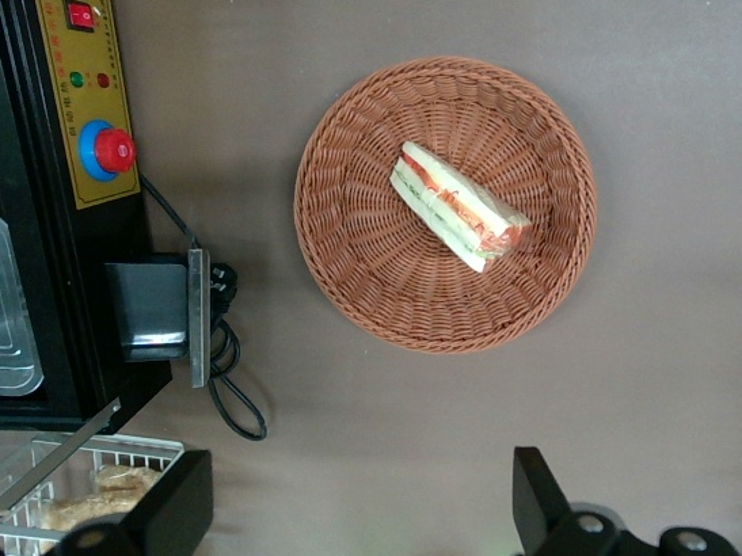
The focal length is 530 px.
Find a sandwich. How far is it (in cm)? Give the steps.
Pixel: (459, 205)
Edge pixels: (434, 231), (469, 180)
Apparent size = √((469 − 434)² + (231 − 180)²) = 62 px
True size ≈ 5.6 cm
Distance from the camera = focal length × true size / apparent size = 530 × 5.6 / 62 = 47.9 cm
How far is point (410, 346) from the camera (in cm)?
55.2
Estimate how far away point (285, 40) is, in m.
0.527
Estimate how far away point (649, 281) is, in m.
0.575
